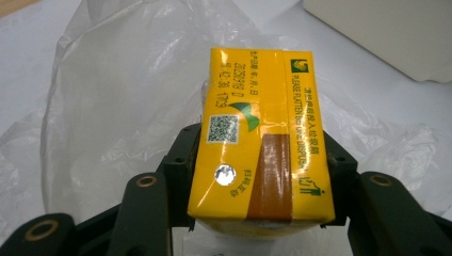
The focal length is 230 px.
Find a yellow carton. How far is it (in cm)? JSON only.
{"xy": [261, 194], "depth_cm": 6.9}
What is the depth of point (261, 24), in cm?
25.2
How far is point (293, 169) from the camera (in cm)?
7.3
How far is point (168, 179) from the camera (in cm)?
7.4
